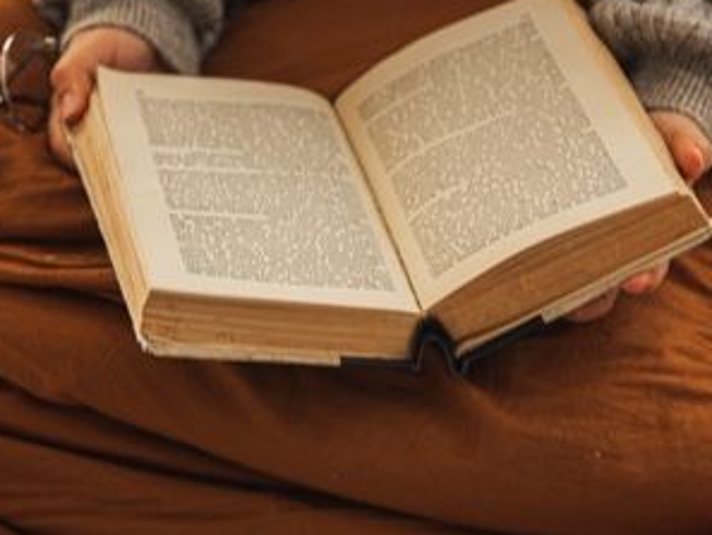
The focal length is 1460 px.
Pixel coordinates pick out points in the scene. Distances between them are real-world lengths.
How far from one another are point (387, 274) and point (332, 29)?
28 centimetres

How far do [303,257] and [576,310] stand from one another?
0.19 m

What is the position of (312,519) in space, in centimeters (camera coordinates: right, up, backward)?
(-3, -16, -89)

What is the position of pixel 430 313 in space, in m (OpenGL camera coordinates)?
(0.04, -0.03, -0.82)

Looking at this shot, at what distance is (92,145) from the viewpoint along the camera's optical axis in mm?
907

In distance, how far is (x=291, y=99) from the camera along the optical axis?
96 cm

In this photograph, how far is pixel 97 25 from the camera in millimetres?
1027

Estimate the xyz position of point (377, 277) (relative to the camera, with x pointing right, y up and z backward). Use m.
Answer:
(0.01, -0.01, -0.83)

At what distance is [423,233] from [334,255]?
6cm

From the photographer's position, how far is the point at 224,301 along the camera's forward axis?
2.58 feet

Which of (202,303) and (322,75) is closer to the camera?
(202,303)

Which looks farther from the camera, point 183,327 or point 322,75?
point 322,75

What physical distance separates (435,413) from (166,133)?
0.24 metres

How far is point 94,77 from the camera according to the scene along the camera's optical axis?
976 mm

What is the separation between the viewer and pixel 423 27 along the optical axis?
1036mm

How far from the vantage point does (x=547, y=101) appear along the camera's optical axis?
2.96ft

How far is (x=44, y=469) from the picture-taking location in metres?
0.92

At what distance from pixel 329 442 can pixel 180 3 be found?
0.37 meters

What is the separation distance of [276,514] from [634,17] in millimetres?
407

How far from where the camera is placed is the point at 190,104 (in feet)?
3.05
